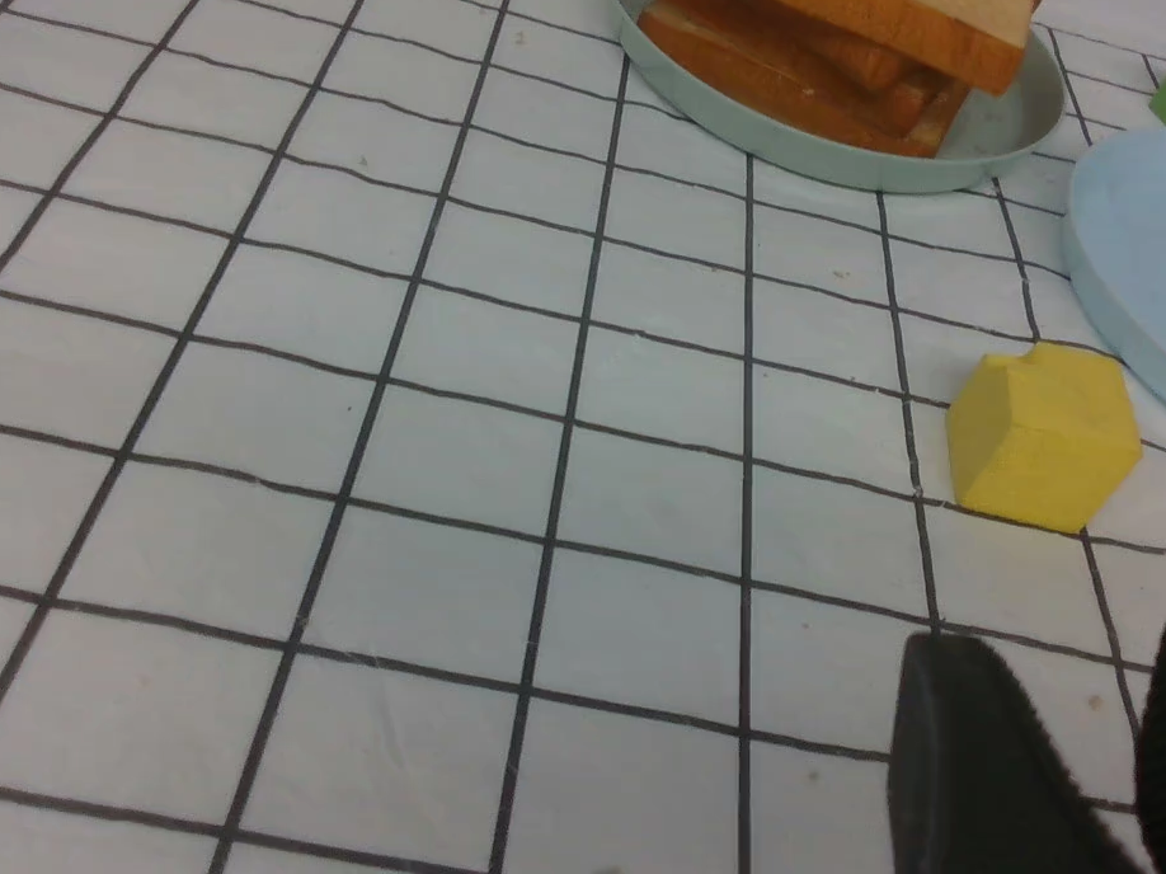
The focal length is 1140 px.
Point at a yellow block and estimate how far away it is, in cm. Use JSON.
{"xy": [1040, 435], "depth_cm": 29.4}
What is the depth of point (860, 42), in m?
0.400
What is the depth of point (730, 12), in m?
0.420
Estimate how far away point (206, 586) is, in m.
0.241
